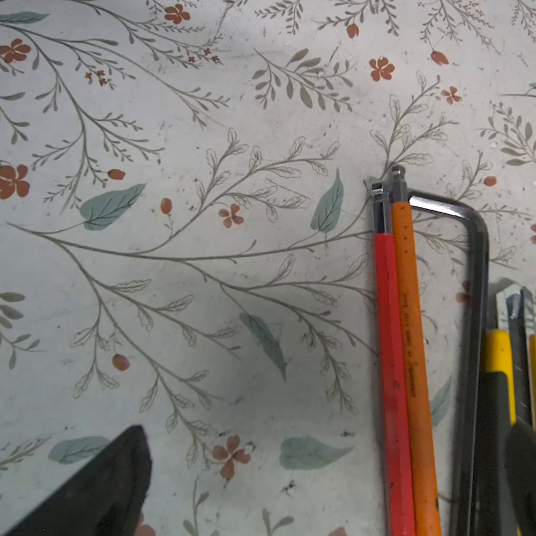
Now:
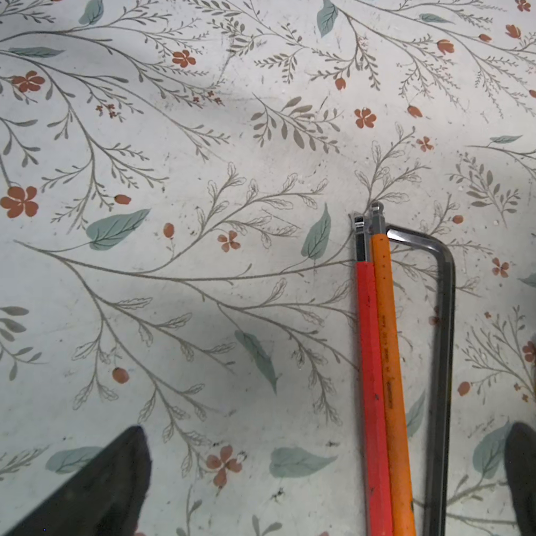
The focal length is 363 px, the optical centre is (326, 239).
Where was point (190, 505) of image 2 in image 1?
[196, 497]
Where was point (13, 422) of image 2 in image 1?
[15, 411]
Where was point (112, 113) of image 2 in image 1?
[102, 80]
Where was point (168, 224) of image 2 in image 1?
[165, 199]
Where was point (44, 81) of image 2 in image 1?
[30, 49]
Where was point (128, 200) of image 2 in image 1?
[122, 174]
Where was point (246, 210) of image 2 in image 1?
[249, 180]
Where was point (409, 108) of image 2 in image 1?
[433, 54]
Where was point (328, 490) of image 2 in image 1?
[344, 483]
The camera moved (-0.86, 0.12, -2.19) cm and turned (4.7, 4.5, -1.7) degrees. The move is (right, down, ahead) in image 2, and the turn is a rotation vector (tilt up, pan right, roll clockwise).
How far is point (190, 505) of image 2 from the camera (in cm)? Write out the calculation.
Match in image 1: (196, 497)
Lens distortion: small, but non-square pixels can throw off triangulation
Depth ~ 15.9 cm
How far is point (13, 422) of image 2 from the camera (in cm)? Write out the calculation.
Match in image 1: (15, 411)
Lens distortion: small, but non-square pixels can throw off triangulation
Depth ~ 15.9 cm
